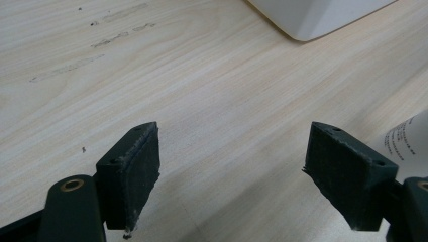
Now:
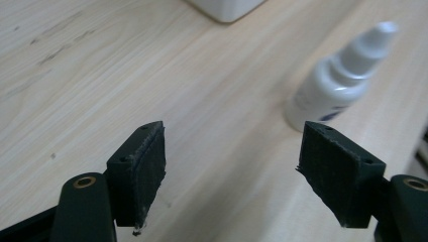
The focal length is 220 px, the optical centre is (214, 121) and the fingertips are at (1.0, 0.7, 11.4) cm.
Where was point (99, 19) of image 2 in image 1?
[163, 14]
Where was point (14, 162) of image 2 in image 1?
[41, 147]
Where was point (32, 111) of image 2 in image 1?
[74, 94]
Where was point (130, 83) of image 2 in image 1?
[184, 85]
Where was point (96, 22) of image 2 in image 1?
[159, 16]
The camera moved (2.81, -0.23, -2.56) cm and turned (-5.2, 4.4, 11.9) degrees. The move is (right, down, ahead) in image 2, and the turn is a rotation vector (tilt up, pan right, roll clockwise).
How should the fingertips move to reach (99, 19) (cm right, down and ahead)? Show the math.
Match in image 1: (163, 14)
Lens distortion: small
With the camera's turn undone = (163, 14) rotated by (5.2, -4.4, -11.9) degrees = (117, 1)
Parallax in x = 117 − 99 = 18 px
Pixels from centre = 117 − 214 = -97 px
Depth = (focal length × move right − pixels from centre × move ahead) ÷ parallax = (220 × 2.81 − (-97) × (-2.56)) ÷ 18 = (618.2 − 248.32) ÷ 18 = 369.88 ÷ 18 = 20.5 cm
Right of the camera = (x − centre x) × depth ÷ focal length = (99 − 214) × 20.5 ÷ 220 = -10.7 cm
Down from the camera = (y − centre y) × depth ÷ focal length = (19 − 121) × 20.5 ÷ 220 = -9.5 cm
Offset = (right, down, depth) − fingertips = (-10.7, -9.5, 20.5) − (1.0, 0.7, 11.4) = (-11.7, -10.2, 9.1) cm
Would closing now pinch that exact spot? no
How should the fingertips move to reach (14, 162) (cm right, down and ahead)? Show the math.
Match in image 1: (41, 147)
Lens distortion: small
With the camera's turn undone = (41, 147) rotated by (5.2, -4.4, -11.9) degrees = (23, 167)
Parallax in x = 23 − 14 = 9 px, too small to triangulate
Depth by eye ≈ 14.3 cm
Right of the camera = (x − centre x) × depth ÷ focal length = (14 − 214) × 14.3 ÷ 220 = -13.0 cm
Down from the camera = (y − centre y) × depth ÷ focal length = (162 − 121) × 14.3 ÷ 220 = 2.7 cm
Offset = (right, down, depth) − fingertips = (-13.0, 2.7, 14.3) − (1.0, 0.7, 11.4) = (-14.0, 2.0, 2.9) cm
Would closing now pinch that exact spot? no
